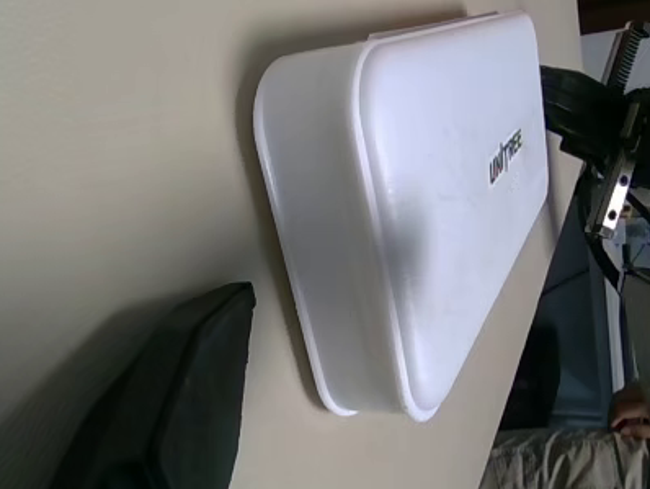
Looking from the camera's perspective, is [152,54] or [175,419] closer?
[175,419]

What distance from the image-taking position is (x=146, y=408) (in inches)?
3.41

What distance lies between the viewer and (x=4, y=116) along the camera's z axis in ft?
0.33

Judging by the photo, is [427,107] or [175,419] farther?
[427,107]

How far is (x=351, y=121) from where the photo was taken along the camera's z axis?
13.3 centimetres

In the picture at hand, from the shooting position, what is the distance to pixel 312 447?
17.1 centimetres

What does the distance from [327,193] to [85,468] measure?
79mm

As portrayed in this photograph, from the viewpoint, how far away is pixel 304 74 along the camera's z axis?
13.9 cm

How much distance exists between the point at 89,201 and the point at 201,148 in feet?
0.10

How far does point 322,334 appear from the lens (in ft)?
0.52

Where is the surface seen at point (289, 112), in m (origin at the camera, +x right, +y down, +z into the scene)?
(-0.007, -0.028, 0.140)

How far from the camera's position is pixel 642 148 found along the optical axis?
0.46 meters

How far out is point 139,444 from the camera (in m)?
0.08

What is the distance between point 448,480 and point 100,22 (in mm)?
217

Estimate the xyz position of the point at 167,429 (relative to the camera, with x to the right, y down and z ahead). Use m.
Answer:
(-0.020, 0.024, 0.083)

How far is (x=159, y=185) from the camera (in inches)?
4.97

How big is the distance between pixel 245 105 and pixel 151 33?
0.03 m

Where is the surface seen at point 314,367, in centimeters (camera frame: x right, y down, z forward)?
(-0.2, 3.1, 16.4)

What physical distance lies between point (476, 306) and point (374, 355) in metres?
0.05

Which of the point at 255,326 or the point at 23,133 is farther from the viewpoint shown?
the point at 255,326
